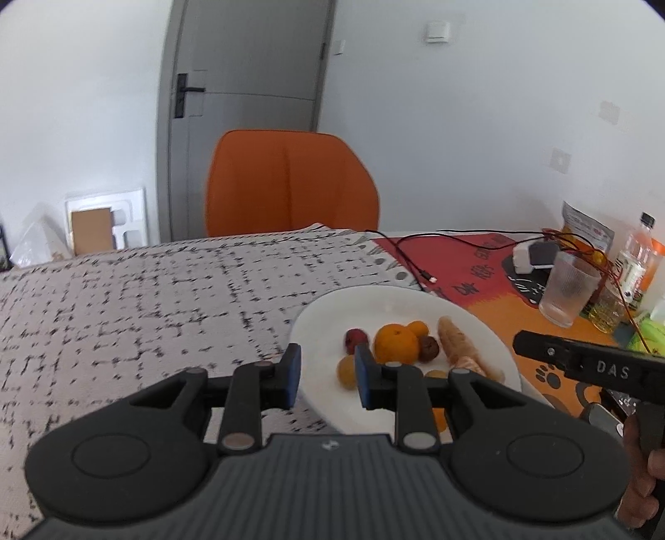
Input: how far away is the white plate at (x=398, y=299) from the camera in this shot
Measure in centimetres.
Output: It's about 32.4 cm away.
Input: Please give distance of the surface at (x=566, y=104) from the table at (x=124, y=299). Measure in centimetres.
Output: I'd say 96.9 cm.
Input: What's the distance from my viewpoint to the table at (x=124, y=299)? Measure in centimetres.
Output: Roughly 29.4 cm from the viewpoint.
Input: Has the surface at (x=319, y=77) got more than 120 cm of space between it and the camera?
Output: yes
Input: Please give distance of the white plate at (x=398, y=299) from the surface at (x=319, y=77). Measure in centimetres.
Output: About 163.8 cm.
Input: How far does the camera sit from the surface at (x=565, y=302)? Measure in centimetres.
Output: Close to 37.2 cm.
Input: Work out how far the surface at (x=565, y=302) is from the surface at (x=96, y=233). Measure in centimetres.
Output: Around 180.5 cm.
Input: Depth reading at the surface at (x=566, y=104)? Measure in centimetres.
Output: Its depth is about 51.1 cm.
